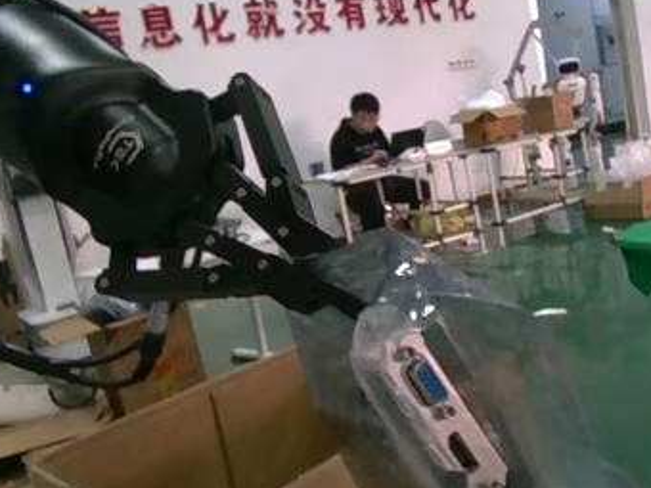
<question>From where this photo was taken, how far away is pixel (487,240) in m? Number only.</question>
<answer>5.20</answer>
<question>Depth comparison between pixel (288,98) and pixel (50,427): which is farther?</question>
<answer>pixel (288,98)</answer>
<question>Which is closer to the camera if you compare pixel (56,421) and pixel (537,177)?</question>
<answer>pixel (56,421)</answer>
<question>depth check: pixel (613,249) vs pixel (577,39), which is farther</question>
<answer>pixel (577,39)</answer>
